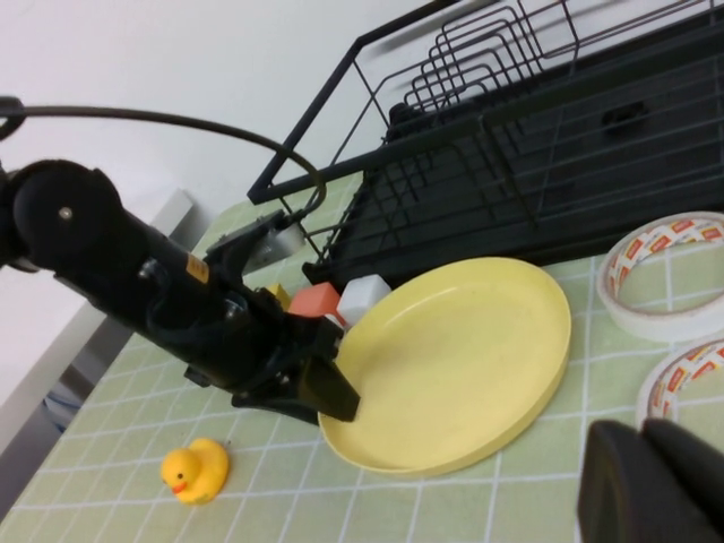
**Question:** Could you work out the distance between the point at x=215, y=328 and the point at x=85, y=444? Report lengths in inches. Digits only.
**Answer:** 12.7

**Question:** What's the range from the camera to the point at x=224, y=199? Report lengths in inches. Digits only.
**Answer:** 39.9

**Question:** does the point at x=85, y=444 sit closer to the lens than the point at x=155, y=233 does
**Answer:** Nope

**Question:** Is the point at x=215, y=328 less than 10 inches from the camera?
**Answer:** Nope

